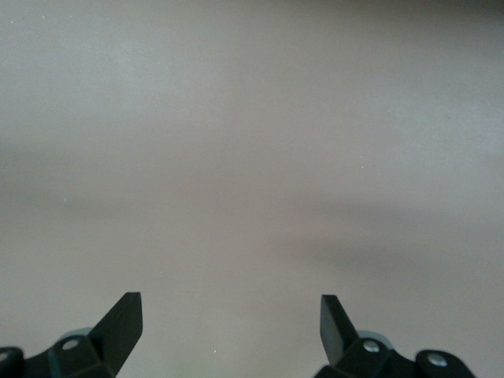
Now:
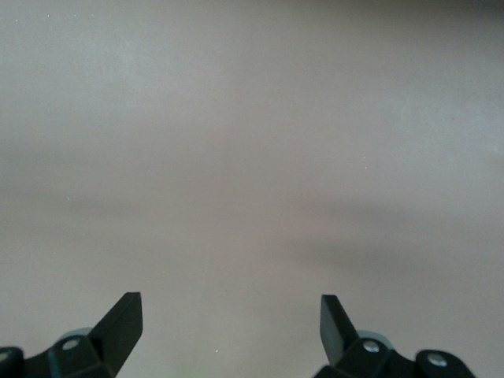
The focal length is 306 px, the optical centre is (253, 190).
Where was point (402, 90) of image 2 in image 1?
[397, 90]
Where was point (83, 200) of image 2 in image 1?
[80, 201]
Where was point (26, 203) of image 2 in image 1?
[23, 205]
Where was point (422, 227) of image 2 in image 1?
[419, 226]
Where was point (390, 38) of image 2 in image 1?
[385, 38]
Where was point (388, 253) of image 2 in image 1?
[385, 252]
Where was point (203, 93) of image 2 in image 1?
[199, 93]
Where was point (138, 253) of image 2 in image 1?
[135, 254]
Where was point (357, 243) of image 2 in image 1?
[354, 243]
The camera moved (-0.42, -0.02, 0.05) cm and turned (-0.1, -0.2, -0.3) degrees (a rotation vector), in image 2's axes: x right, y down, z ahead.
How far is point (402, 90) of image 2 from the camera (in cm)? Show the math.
Match in image 1: (397, 90)
Lens distortion: small
Corrected for the turn = (397, 90) rotated by (0.1, 0.2, 0.3) degrees = (399, 90)
Parallax in x = 399 - 402 = -3 px, too small to triangulate
Estimated depth: about 52.1 cm
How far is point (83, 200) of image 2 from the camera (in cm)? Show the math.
Match in image 1: (80, 201)
Lens distortion: small
Corrected for the turn = (80, 201) rotated by (0.1, 0.2, 0.3) degrees = (81, 200)
Parallax in x = 81 - 83 = -2 px, too small to triangulate
Estimated depth: about 57.5 cm
